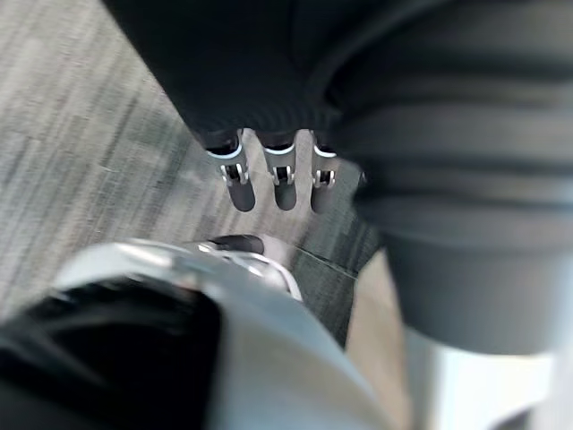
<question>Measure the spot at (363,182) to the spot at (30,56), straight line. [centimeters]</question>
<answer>78 cm</answer>
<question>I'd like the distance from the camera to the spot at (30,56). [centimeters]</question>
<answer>53 cm</answer>
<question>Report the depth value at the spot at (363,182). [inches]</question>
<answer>3 in</answer>
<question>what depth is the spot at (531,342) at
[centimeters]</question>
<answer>6 cm</answer>
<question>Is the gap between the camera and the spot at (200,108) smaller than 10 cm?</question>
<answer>yes</answer>
